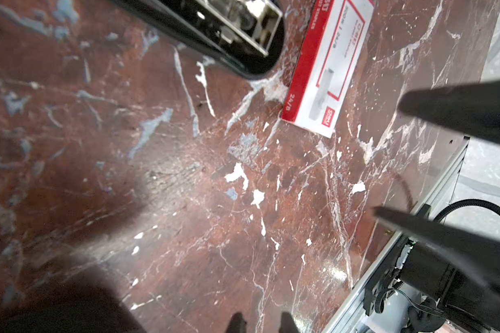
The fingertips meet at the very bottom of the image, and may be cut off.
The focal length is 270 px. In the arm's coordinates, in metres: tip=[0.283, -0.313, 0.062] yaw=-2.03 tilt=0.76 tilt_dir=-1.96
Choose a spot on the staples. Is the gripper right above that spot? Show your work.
Staples: at (332, 49)
Where the gripper would land: (181, 253)
Offset right in the picture ~ 0.089 m
Offset up in the picture ~ 0.082 m
Picture right, in the arm's axes = (cos(yaw), sin(yaw)) = (cos(-2.03), sin(-2.03)) = (-0.443, -0.896)
Picture up, in the arm's axes = (-sin(yaw), cos(yaw)) = (0.896, -0.443)
Move = offset right * picture right + offset up * picture up = 0.089 * (-0.443, -0.896) + 0.082 * (0.896, -0.443) = (0.034, -0.116) m
Target = tip + move = (0.283, -0.313) + (0.034, -0.116) = (0.317, -0.429) m
Length of the move = sqrt(0.034**2 + (-0.116)**2) = 0.121 m
Lined up (within 0.02 m)? 0.121 >= 0.02, so no
